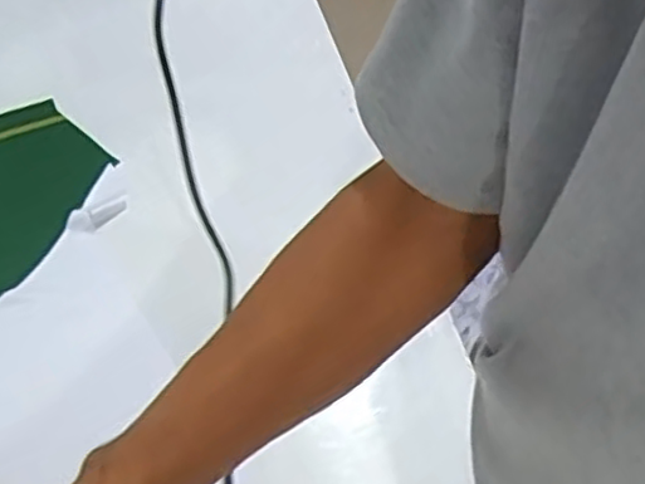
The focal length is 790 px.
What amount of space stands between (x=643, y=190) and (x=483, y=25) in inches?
3.62

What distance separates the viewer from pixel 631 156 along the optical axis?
10.99 inches

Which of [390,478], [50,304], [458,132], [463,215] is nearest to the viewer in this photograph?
[458,132]

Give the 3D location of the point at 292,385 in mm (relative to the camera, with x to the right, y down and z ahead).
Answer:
(-15, 72, 400)

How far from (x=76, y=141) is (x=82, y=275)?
0.282 meters

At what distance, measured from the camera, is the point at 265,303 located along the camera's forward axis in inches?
15.96

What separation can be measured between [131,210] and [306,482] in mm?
347

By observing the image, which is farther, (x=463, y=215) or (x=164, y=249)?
(x=164, y=249)

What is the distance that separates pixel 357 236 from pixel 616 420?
0.492 ft

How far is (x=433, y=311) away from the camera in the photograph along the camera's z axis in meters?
0.428

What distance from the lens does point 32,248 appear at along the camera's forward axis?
1.020 m

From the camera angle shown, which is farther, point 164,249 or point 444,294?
point 164,249

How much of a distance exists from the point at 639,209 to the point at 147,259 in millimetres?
558

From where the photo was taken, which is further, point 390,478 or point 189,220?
point 189,220

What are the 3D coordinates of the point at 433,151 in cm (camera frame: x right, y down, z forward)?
(5.2, -4.3, 37.7)

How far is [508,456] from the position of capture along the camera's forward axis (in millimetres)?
401

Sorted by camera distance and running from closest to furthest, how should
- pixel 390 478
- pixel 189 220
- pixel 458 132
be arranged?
pixel 458 132, pixel 390 478, pixel 189 220

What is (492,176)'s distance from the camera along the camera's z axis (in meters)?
0.370

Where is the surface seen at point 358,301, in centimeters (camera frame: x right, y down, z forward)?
(1.8, 2.9, 39.3)

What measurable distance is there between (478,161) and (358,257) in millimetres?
76

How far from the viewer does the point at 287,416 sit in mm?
413

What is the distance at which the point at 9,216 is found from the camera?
0.973 metres

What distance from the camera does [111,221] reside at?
76.5 cm
